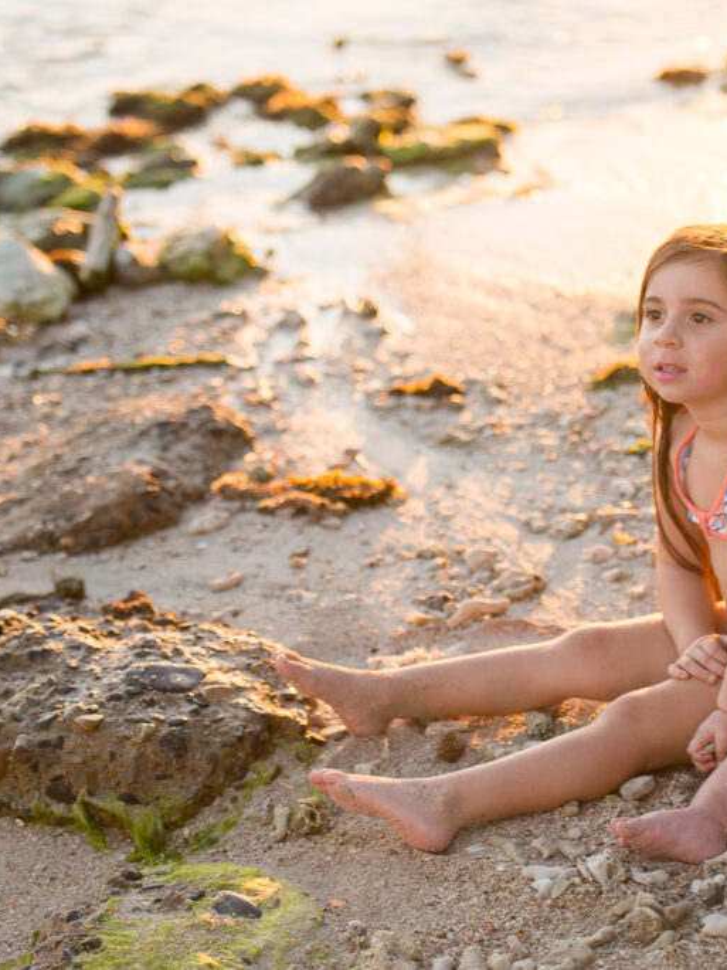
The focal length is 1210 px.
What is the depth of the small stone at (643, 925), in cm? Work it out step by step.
Endpoints: (621, 922), (665, 922)
Real size ≈ 9.6 cm
Apparent size = 665 - 621 = 44 px
Distance from the camera = focal length × real size / apparent size = 1210 × 9.6 / 44 = 264.0 cm
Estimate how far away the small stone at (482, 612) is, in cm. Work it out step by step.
Endpoints: (447, 620), (509, 601)
Real size ≈ 22.3 cm
Apparent size = √((509 - 447)² + (620 - 601)²) = 65 px
Distance from the camera = focal length × real size / apparent size = 1210 × 22.3 / 65 = 415.1 cm
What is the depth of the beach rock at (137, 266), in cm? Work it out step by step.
Endpoints: (112, 270), (162, 270)
Real size ≈ 31.7 cm
Apparent size = 162 - 112 = 50 px
Distance from the camera = focal length × real size / apparent size = 1210 × 31.7 / 50 = 767.1 cm
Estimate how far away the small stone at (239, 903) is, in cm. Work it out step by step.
Endpoints: (211, 905), (262, 911)
Real size ≈ 12.0 cm
Apparent size = √((262 - 211)² + (911 - 905)²) = 51 px
Distance from the camera = focal length × real size / apparent size = 1210 × 12.0 / 51 = 284.7 cm
